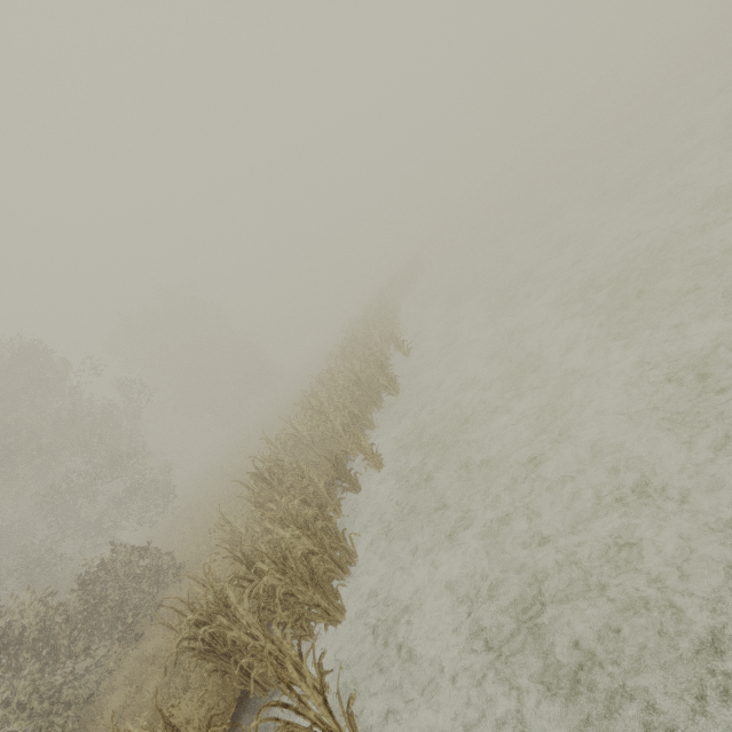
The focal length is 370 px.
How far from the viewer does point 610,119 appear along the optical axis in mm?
28968

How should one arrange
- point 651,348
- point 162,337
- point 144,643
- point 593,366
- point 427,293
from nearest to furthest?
point 651,348
point 593,366
point 144,643
point 427,293
point 162,337

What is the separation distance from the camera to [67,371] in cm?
1951

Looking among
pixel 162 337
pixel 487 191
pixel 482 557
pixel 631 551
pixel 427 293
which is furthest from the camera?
pixel 487 191

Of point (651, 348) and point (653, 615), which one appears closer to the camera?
point (653, 615)

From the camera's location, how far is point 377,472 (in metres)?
8.98

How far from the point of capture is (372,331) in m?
16.8

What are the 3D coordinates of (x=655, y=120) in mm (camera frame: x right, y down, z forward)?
(13627, -11525, 17237)

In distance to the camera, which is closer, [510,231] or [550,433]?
[550,433]

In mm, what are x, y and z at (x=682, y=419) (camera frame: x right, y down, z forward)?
(4040, 688, 4691)

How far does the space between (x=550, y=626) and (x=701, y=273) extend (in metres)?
6.68

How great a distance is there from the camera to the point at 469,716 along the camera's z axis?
11.9 feet

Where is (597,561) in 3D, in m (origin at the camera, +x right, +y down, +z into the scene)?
(2.56, 2.17, 4.06)

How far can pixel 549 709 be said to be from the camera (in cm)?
330

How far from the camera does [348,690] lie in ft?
15.5

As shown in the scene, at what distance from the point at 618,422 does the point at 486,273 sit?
14486 mm

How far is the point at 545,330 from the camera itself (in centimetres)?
933

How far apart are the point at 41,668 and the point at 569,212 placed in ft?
75.5

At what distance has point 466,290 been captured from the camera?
1871cm

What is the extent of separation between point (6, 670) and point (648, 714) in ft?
40.4

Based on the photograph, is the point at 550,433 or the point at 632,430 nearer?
the point at 632,430

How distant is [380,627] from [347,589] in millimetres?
1205
